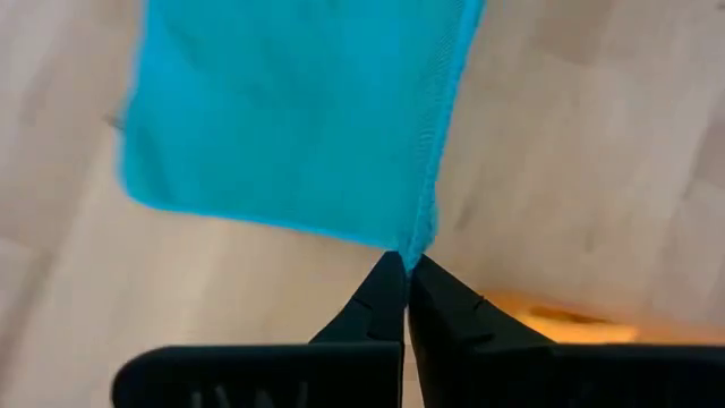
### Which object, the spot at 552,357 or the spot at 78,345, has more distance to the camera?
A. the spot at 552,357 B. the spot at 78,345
B

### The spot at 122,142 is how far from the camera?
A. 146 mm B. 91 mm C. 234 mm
C

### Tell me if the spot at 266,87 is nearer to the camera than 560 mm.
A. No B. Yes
B

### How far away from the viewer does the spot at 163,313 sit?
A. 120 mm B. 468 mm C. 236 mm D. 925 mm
C

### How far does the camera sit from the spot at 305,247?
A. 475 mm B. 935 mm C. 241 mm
C

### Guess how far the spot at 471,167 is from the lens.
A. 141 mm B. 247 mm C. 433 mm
B

